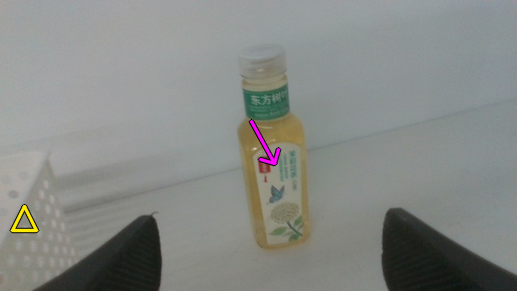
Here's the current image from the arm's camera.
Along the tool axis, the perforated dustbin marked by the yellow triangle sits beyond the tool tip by 145 mm.
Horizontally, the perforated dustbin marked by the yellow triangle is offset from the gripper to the left.
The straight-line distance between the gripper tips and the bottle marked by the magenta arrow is 217 mm.
